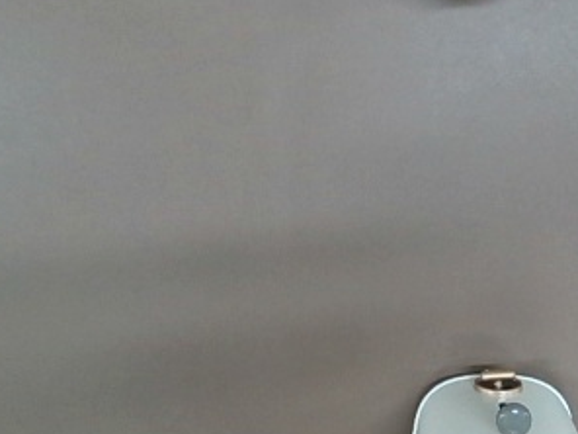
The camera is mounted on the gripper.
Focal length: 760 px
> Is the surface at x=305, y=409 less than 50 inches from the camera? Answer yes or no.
yes
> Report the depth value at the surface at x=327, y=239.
25.8 inches
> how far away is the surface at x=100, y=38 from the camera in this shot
26.2 inches
